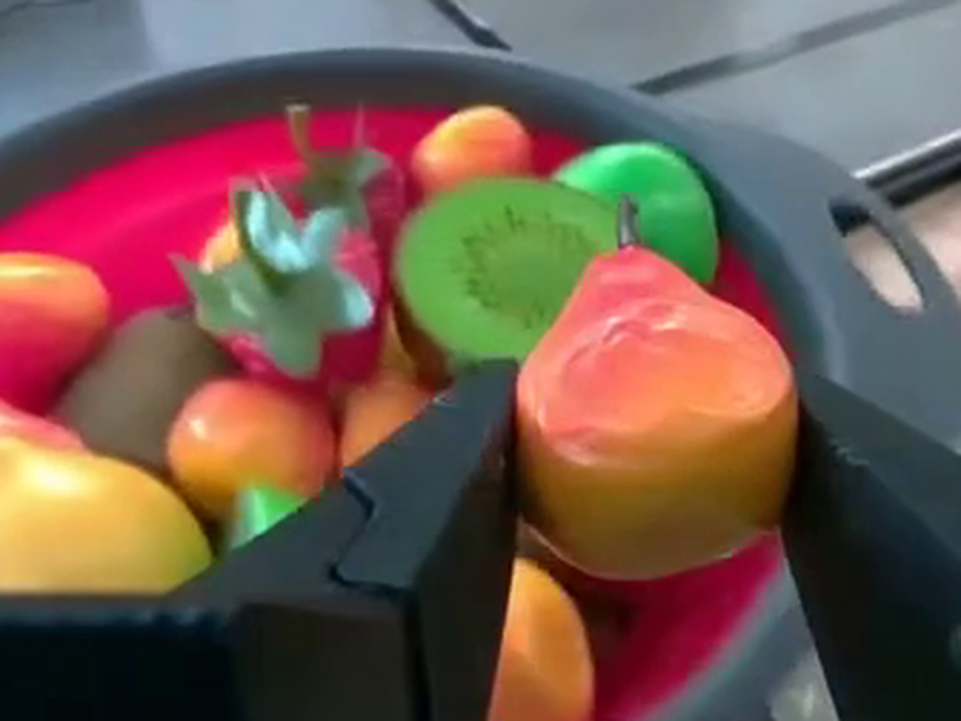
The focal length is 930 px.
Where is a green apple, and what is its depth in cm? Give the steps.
Position in the image: (627, 167)
Endpoints: (594, 149), (716, 239)
Apparent size = √((716 − 594)² + (239 − 149)²) = 152 px
Real size ≈ 3.5 cm
Distance from the camera = focal length × real size ÷ apparent size = 930 × 3.5 ÷ 152 = 21.4 cm
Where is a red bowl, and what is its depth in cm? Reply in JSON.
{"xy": [127, 218], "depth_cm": 22.8}
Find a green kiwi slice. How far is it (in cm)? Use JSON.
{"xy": [501, 238], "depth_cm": 18.2}
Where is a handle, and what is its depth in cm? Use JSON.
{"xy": [896, 350], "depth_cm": 17.0}
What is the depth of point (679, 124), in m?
0.224
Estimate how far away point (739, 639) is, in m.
0.132
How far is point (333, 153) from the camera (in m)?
0.223
